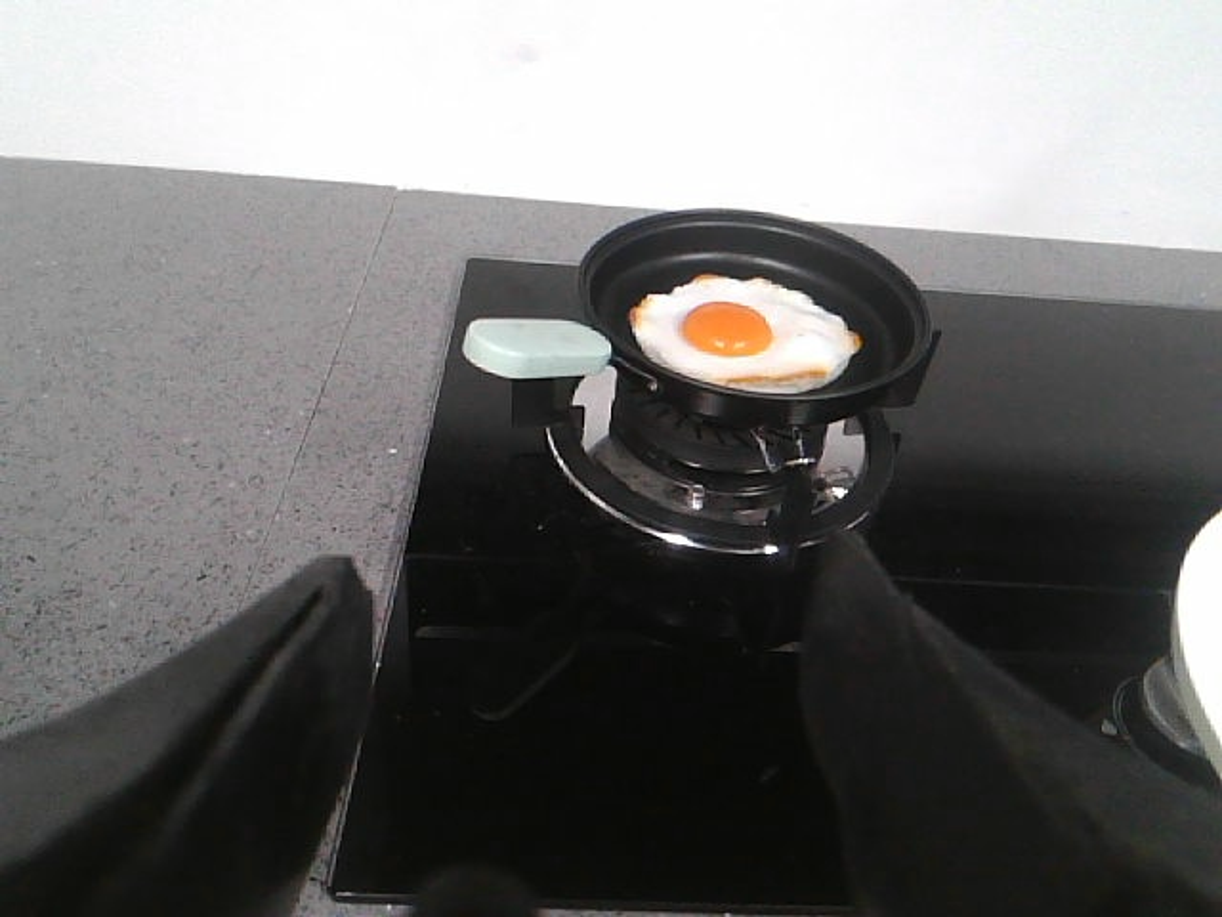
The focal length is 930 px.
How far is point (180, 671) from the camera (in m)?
0.083
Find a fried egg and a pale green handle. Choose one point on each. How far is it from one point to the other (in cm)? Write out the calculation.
Fried egg: at (753, 335), depth: about 43.0 cm
Pale green handle: at (516, 348), depth: about 33.7 cm
Gap in the image plane: about 10.0 cm
Depth gap = 43.0 - 33.7 = 9.3 cm
Total distance = sqrt(gap in the image plane^2 + depth gap^2) = sqrt(10.0^2 + 9.3^2) = 13.7 cm
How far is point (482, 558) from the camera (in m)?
0.410
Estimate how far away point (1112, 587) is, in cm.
42.6
